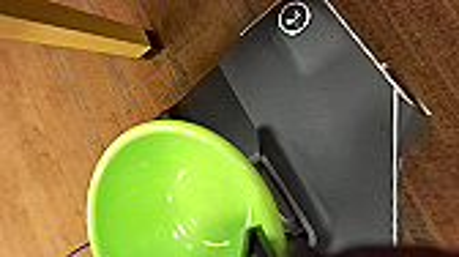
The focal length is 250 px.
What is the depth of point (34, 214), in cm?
168.1
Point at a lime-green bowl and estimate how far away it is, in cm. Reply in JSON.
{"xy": [178, 192], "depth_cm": 16.6}
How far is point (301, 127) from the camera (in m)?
0.43
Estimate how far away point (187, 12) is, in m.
0.85
